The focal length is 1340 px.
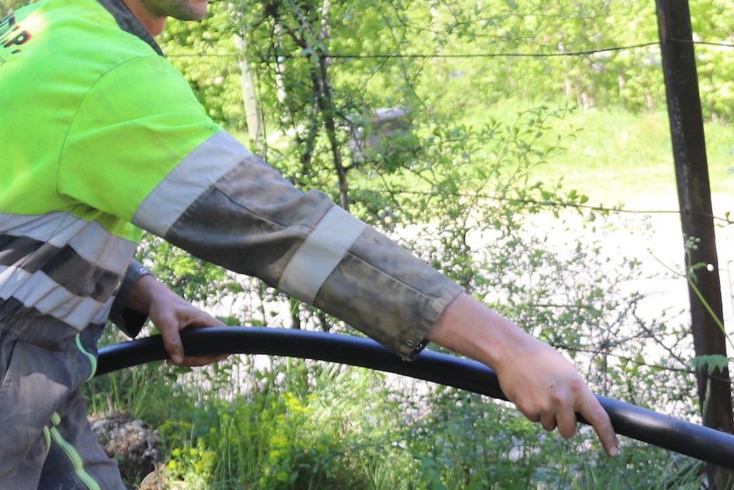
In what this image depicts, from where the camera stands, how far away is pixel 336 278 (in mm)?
2059

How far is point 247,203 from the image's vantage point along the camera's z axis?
204 cm

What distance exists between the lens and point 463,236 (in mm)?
4638

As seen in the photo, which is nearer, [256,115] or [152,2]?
[152,2]

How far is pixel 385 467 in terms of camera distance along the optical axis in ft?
13.6

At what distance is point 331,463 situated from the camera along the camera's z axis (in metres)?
4.26

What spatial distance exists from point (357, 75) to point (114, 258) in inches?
112

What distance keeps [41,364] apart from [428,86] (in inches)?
139

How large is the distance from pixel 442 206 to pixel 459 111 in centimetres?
42

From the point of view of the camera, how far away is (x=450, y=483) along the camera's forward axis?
12.9 ft

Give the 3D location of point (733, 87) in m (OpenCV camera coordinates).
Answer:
(4.85, -2.08, 17.54)

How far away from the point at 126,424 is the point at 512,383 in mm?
3095

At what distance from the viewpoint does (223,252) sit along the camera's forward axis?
6.74ft

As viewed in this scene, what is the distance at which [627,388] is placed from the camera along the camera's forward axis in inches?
164

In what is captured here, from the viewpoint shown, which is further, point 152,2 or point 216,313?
point 216,313

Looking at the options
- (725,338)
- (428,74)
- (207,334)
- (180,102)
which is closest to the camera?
(180,102)

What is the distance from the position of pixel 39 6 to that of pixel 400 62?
2714mm

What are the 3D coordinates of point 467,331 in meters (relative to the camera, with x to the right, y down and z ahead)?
(0.15, 0.13, 2.02)

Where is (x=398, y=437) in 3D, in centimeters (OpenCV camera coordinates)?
(10, 60, 418)

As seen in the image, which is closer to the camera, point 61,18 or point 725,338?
point 61,18

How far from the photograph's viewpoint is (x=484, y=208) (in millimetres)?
4670

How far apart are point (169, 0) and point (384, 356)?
0.78 metres

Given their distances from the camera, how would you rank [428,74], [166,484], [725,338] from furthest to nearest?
[428,74]
[166,484]
[725,338]
